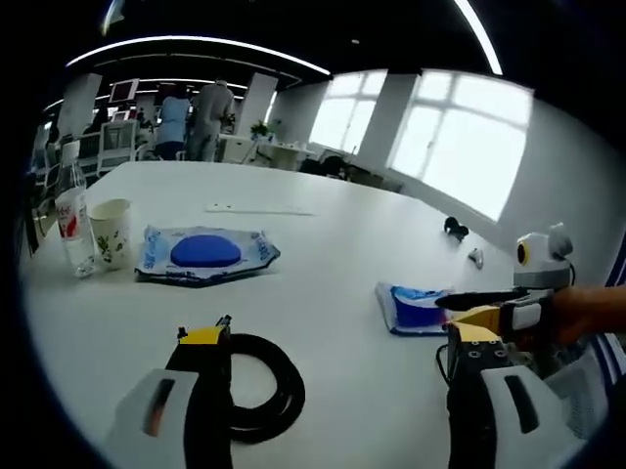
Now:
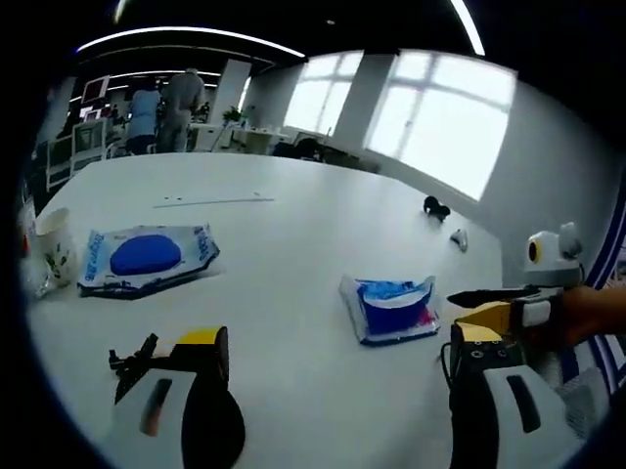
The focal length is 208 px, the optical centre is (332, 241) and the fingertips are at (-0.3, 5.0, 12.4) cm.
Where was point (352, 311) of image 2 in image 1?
[385, 310]
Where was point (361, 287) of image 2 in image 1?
[393, 287]
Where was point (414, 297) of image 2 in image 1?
[433, 300]
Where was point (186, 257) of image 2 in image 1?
[247, 256]
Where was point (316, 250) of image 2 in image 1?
[353, 260]
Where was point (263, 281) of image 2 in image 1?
[314, 282]
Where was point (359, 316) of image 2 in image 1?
[391, 313]
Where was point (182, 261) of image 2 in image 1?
[243, 259]
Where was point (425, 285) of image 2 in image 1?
[443, 293]
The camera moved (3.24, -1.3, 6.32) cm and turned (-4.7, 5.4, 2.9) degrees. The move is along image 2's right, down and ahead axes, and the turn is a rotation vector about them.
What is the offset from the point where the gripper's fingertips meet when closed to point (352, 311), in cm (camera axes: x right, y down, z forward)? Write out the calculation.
In image 1: (385, 310)
Lens distortion: too large to triangulate
Depth by eye ~ 24.3 cm
Right of the camera ~ 2.4 cm
Down from the camera ~ 8.6 cm
From the fingertips = (right, down, depth) - fingertips = (2.4, 8.6, 24.3) - (-0.3, 5.0, 12.4) = (2.7, 3.6, 11.9) cm
Would closing now pinch that exact spot? no
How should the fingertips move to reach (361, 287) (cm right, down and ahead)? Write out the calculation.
In image 1: (393, 287)
Lens distortion: too large to triangulate
Depth by eye ~ 23.6 cm
Right of the camera ~ 3.3 cm
Down from the camera ~ 5.4 cm
From the fingertips = (right, down, depth) - fingertips = (3.3, 5.4, 23.6) - (-0.3, 5.0, 12.4) = (3.6, 0.4, 11.2) cm
Would closing now pinch that exact spot? no
